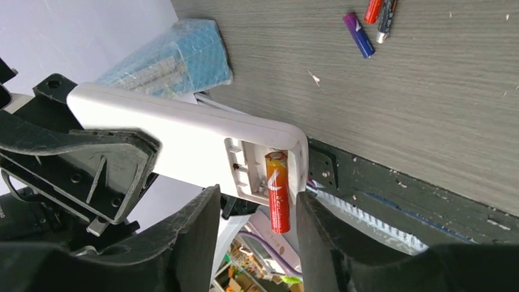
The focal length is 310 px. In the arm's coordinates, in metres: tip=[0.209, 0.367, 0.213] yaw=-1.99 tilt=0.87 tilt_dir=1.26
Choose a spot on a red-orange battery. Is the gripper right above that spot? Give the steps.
Red-orange battery: pixel (277, 171)
Spot straight below the gripper: (465, 41)
Gap right in the picture ≈ 0.002 m
Gap up in the picture ≈ 0.013 m (measured in the arm's xy plane; from this camera angle, the point appears below the landing spot)
Picture right, in the arm's axes = (cos(yaw), sin(yaw)) = (cos(-1.99), sin(-1.99)) = (-0.407, -0.913)
Picture up, in the arm's axes = (-sin(yaw), cos(yaw)) = (0.913, -0.407)
Move = gap right × picture right + gap up × picture up = 0.002 × (-0.407, -0.913) + 0.013 × (0.913, -0.407) = (0.011, -0.007) m
New position = tip + move = (0.209, 0.367) + (0.011, -0.007) = (0.220, 0.360) m
Distance to move = √(0.011² + (-0.007)²) = 0.013 m
Lined up (within 0.02 m)? 0.013 < 0.02, so yes
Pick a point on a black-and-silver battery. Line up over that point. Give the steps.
Black-and-silver battery: pixel (382, 27)
Spot straight below the gripper: (465, 41)
Gap right in the picture ≈ -0.062 m
Gap up in the picture ≈ -0.014 m (measured in the arm's xy plane; from this camera angle, the point appears above the landing spot)
Picture right, in the arm's axes = (cos(yaw), sin(yaw)) = (cos(-1.99), sin(-1.99)) = (-0.407, -0.913)
Picture up, in the arm's axes = (-sin(yaw), cos(yaw)) = (0.913, -0.407)
Move = gap right × picture right + gap up × picture up = -0.062 × (-0.407, -0.913) + (-0.014) × (0.913, -0.407) = (0.012, 0.062) m
New position = tip + move = (0.209, 0.367) + (0.012, 0.062) = (0.221, 0.429) m
Distance to move = √(0.012² + 0.062²) = 0.063 m
Lined up to begin with (within 0.02 m)? 0.063 ≥ 0.02, so no
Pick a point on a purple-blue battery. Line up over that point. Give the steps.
Purple-blue battery: pixel (352, 23)
Spot straight below the gripper: (465, 41)
Gap right in the picture ≈ -0.090 m
Gap up in the picture ≈ -0.024 m (measured in the arm's xy plane; from this camera angle, the point appears above the landing spot)
Picture right, in the arm's axes = (cos(yaw), sin(yaw)) = (cos(-1.99), sin(-1.99)) = (-0.407, -0.913)
Picture up, in the arm's axes = (-sin(yaw), cos(yaw)) = (0.913, -0.407)
Move = gap right × picture right + gap up × picture up = -0.090 × (-0.407, -0.913) + (-0.024) × (0.913, -0.407) = (0.015, 0.092) m
New position = tip + move = (0.209, 0.367) + (0.015, 0.092) = (0.224, 0.459) m
Distance to move = √(0.015² + 0.092²) = 0.093 m
Lined up to begin with (within 0.02 m)? 0.093 ≥ 0.02, so no
